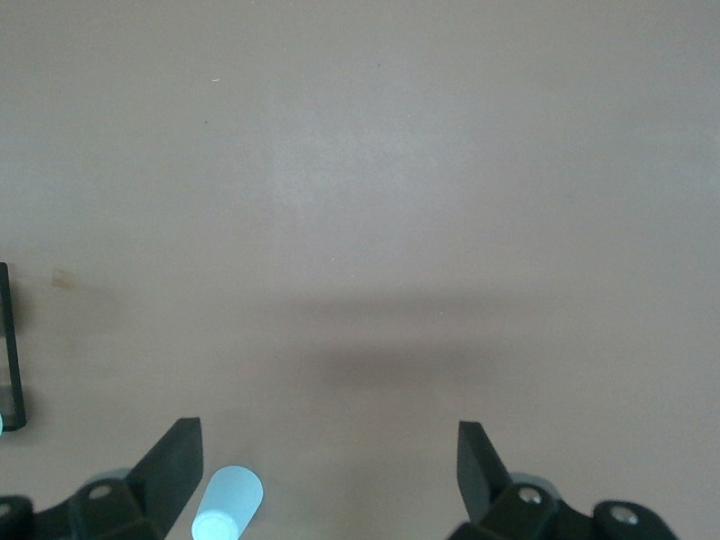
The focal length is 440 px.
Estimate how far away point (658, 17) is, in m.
0.51
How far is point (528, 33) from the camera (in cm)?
51.6
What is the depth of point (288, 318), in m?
0.56
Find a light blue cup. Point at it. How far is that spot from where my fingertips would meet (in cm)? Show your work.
Where the fingertips would meet: at (334, 430), depth ~ 16.4 cm
Light blue cup: at (233, 494), depth ~ 54.7 cm
Forward = object depth - fingertip depth = 54.7 - 16.4 = 38.3 cm
Right of the fingertips ~ -15.3 cm
Down from the fingertips ~ 22.2 cm
Distance = sqrt(forward**2 + right**2 + down**2) = sqrt(38.3**2 + (-15.3)**2 + 22.2**2) = 46.8 cm
